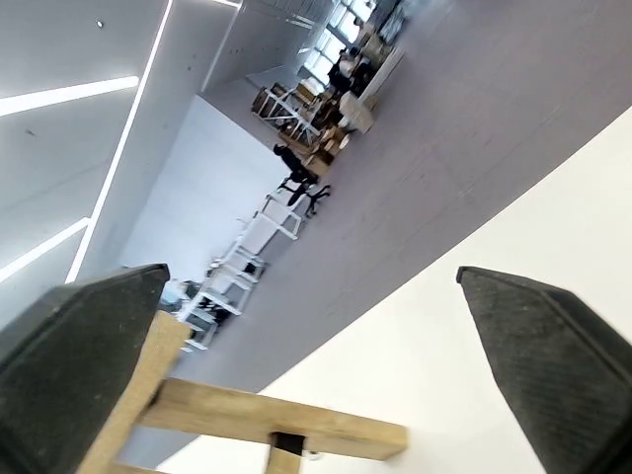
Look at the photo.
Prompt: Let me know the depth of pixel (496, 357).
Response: The depth is 0.080 metres.

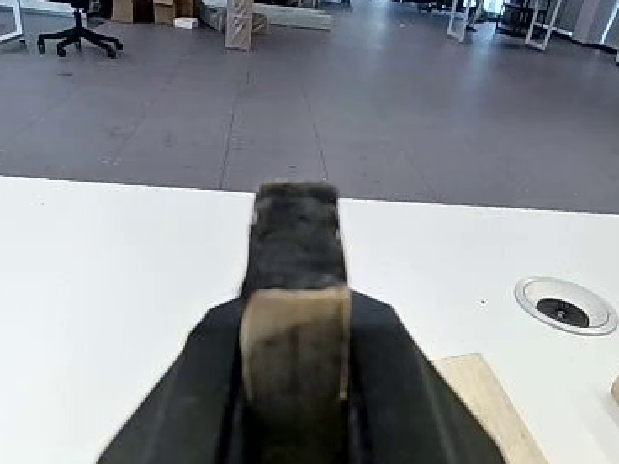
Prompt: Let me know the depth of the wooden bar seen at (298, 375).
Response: The depth is 0.063 metres.

